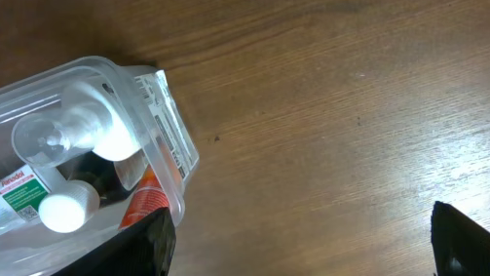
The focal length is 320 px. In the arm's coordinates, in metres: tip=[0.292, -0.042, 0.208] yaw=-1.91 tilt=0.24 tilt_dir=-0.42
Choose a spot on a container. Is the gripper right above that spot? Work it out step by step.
Container: pixel (32, 251)
Spot straight below the gripper: (287, 102)
Gap right in the picture ≈ -0.274 m
Gap up in the picture ≈ -0.164 m
Picture right, in the arm's axes = (cos(yaw), sin(yaw)) = (cos(-1.91), sin(-1.91)) = (-0.333, -0.943)
Picture up, in the arm's axes = (-sin(yaw), cos(yaw)) = (0.943, -0.333)
Move = gap right × picture right + gap up × picture up = -0.274 × (-0.333, -0.943) + (-0.164) × (0.943, -0.333) = (-0.063, 0.313) m
New position = tip + move = (0.292, -0.042) + (-0.063, 0.313) = (0.229, 0.271) m
Length of the move = √((-0.063)² + 0.313²) = 0.319 m
Lined up (within 0.02 m)? 0.319 ≥ 0.02, so no
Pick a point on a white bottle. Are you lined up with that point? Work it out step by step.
White bottle: pixel (56, 134)
Spot straight below the gripper: (287, 102)
Gap right in the picture ≈ -0.125 m
Gap up in the picture ≈ 0.007 m, after correcting for the viewing angle (in raw pixels, the point is below the landing spot)
Picture right, in the arm's axes = (cos(yaw), sin(yaw)) = (cos(-1.91), sin(-1.91)) = (-0.333, -0.943)
Picture up, in the arm's axes = (-sin(yaw), cos(yaw)) = (0.943, -0.333)
Move = gap right × picture right + gap up × picture up = -0.125 × (-0.333, -0.943) + 0.007 × (0.943, -0.333) = (0.048, 0.116) m
New position = tip + move = (0.292, -0.042) + (0.048, 0.116) = (0.340, 0.074) m
Length of the move = √(0.048² + 0.116²) = 0.126 m
Lined up (within 0.02 m)? 0.126 ≥ 0.02, so no
